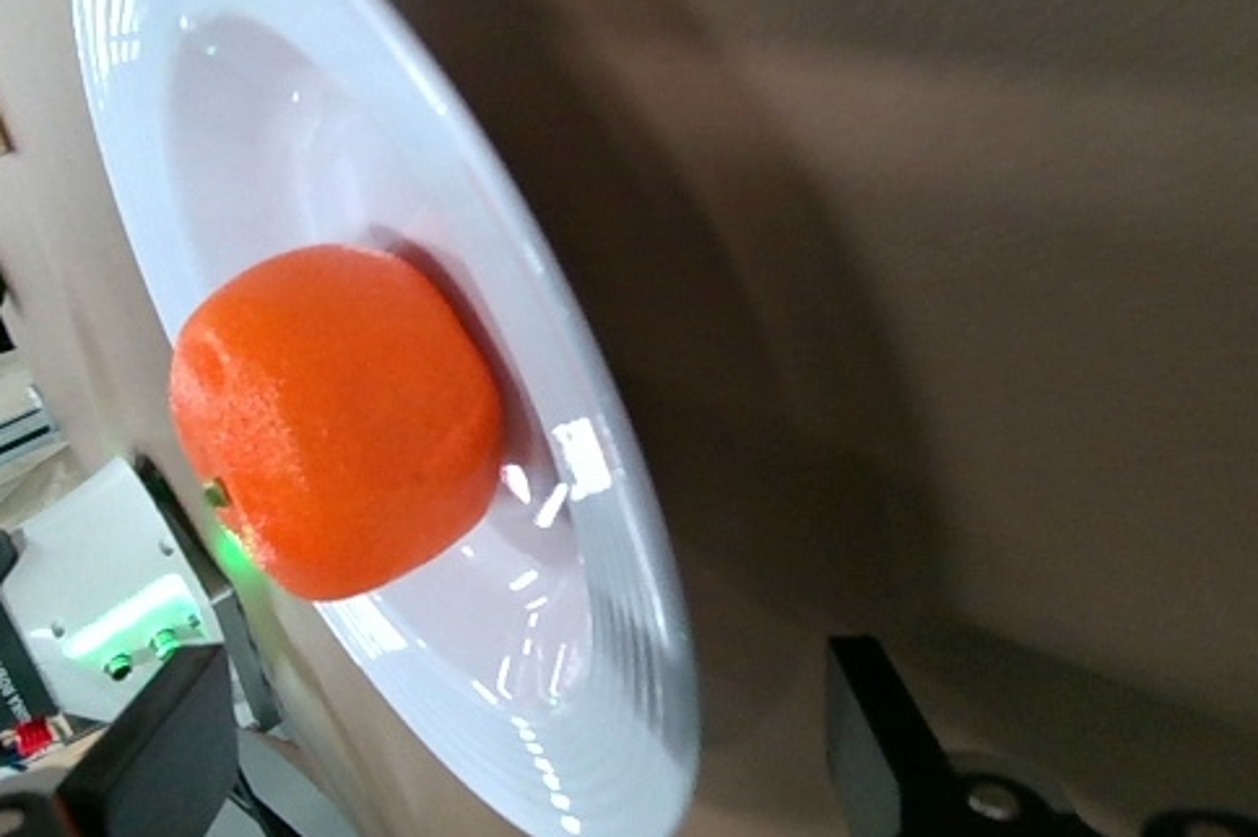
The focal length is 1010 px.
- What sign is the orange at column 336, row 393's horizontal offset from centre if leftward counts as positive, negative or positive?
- Positive
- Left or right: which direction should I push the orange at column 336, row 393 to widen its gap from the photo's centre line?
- Left
